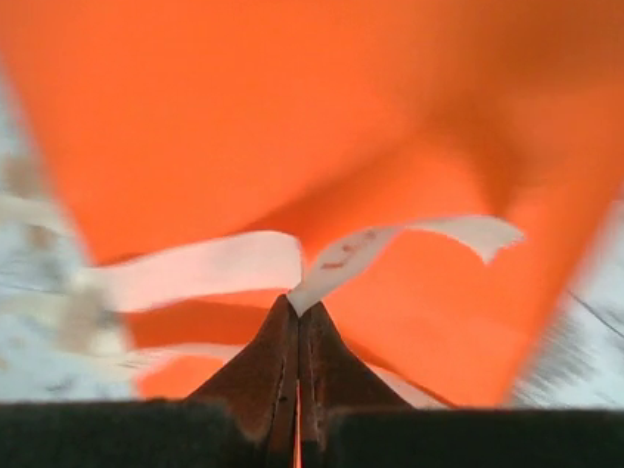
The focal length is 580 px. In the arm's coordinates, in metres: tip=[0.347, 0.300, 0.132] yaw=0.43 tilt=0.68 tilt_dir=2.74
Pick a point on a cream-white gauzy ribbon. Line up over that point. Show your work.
Cream-white gauzy ribbon: pixel (254, 260)
Going straight down, the gripper lands at: (405, 219)
Gap right in the image ≈ -0.064 m
Gap up in the image ≈ -0.029 m
Image right, in the arm's axes = (cos(yaw), sin(yaw)) = (cos(0.43), sin(0.43)) = (0.909, 0.417)
Image up, in the arm's axes = (-sin(yaw), cos(yaw)) = (-0.417, 0.909)
Move = gap right * image right + gap up * image up = -0.064 * (0.909, 0.417) + (-0.029) * (-0.417, 0.909) = (-0.046, -0.053) m
Target = tip + move = (0.347, 0.300) + (-0.046, -0.053) = (0.301, 0.247) m
Distance to move = sqrt((-0.046)^2 + (-0.053)^2) = 0.070 m
Lined up already (within 0.02 m)? 0.070 >= 0.02, so no
